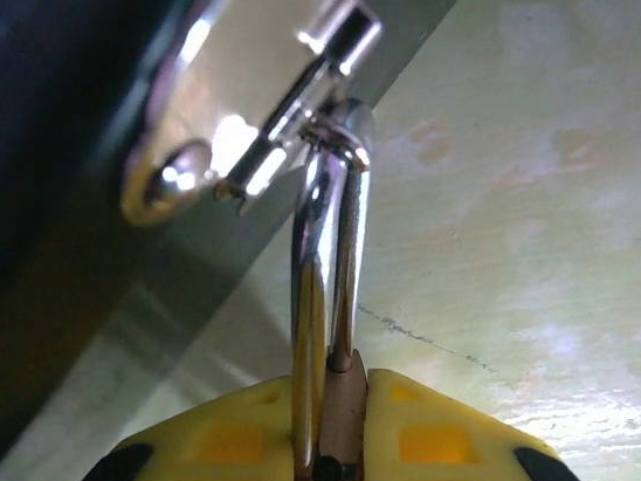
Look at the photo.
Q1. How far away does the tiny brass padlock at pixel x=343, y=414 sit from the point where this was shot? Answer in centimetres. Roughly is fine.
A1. 8 centimetres

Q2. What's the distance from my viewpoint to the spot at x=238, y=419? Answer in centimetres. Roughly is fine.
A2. 7 centimetres

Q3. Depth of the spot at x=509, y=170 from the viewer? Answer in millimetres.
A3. 99 millimetres

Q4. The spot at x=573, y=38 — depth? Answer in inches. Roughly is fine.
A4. 4 inches

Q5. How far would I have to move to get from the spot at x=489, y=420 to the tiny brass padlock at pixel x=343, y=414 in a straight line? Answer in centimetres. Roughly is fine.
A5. 2 centimetres

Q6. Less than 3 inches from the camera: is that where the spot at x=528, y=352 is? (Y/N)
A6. N

